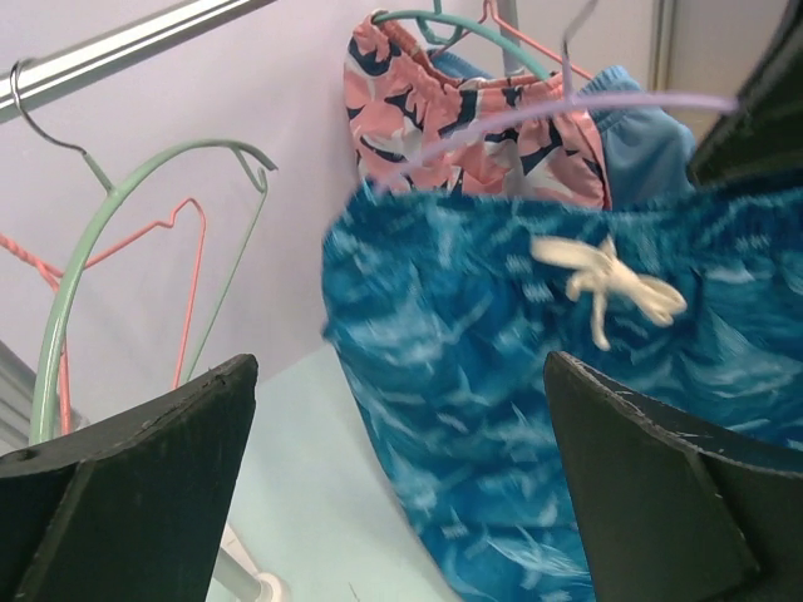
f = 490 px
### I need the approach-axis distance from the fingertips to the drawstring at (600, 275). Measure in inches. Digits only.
5.2

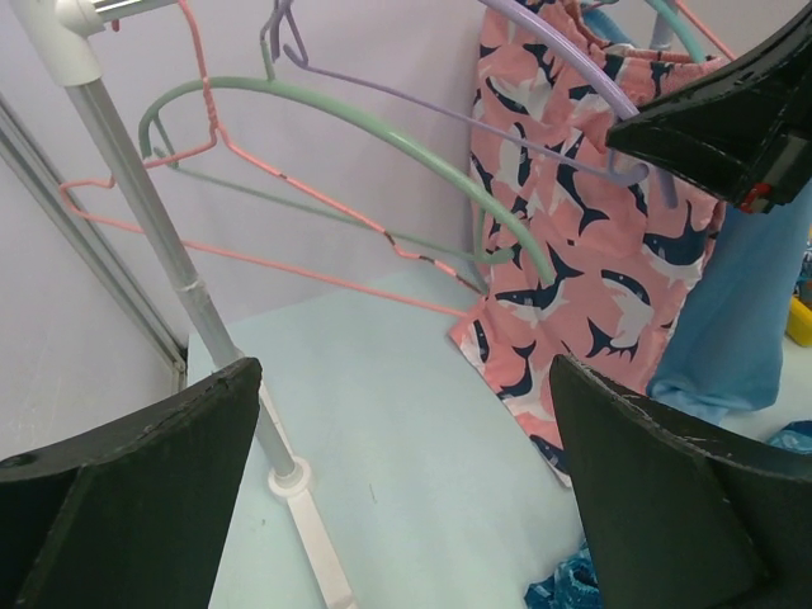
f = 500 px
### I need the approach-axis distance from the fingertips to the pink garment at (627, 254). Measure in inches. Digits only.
11.6

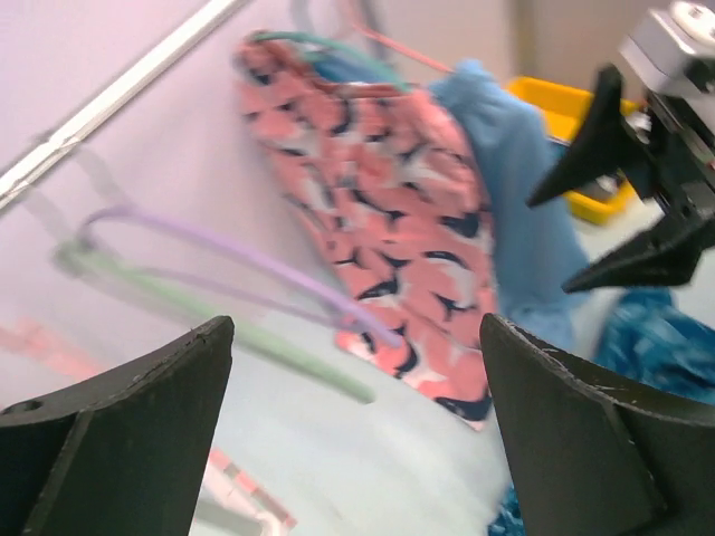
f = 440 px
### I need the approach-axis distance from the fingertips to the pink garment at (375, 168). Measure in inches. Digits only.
12.7

